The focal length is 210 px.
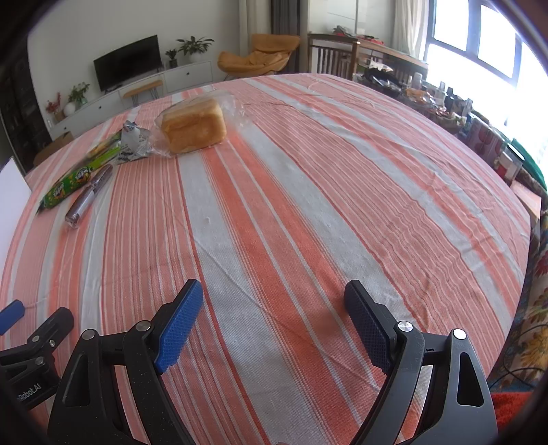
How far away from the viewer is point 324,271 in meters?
0.127

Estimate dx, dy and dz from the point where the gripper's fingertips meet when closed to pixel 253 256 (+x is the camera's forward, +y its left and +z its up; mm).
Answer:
(6, 12, 17)

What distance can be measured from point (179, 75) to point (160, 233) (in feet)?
8.886

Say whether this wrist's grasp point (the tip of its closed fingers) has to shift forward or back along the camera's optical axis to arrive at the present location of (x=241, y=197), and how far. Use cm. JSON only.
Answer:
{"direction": "forward", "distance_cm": 4.0}

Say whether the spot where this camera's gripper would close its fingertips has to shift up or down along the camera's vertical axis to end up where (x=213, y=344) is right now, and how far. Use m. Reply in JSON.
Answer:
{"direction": "down", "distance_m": 0.028}

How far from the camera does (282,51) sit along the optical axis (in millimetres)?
1656

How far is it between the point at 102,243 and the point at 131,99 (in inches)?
106.32

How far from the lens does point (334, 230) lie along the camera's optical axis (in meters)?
0.148

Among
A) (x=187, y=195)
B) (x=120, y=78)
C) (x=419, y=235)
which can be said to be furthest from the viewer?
(x=120, y=78)

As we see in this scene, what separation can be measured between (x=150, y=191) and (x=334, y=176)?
17.6 cm

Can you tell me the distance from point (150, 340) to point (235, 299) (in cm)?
6.0

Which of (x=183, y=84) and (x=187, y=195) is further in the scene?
(x=183, y=84)

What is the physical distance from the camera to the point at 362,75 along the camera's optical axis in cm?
63.7

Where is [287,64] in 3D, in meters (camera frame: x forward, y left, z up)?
(1.928, -0.192, 1.872)

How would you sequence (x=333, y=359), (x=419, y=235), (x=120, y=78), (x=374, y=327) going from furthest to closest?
(x=120, y=78)
(x=419, y=235)
(x=333, y=359)
(x=374, y=327)

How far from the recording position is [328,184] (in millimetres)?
179

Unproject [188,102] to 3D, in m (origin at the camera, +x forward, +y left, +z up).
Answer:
(0.206, 0.098, 0.146)

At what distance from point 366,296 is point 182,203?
154 millimetres

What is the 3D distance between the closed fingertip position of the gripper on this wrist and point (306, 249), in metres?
0.032

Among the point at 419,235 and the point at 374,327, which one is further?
the point at 419,235

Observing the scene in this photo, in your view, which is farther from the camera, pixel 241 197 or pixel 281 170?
pixel 281 170

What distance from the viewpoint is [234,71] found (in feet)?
4.840

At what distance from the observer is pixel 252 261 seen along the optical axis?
133 millimetres

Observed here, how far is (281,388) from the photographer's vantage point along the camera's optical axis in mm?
84

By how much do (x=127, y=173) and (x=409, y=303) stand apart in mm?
300

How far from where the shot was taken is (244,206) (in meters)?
0.163

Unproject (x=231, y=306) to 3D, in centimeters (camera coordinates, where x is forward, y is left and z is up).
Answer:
(11.4, 2.3, -4.6)
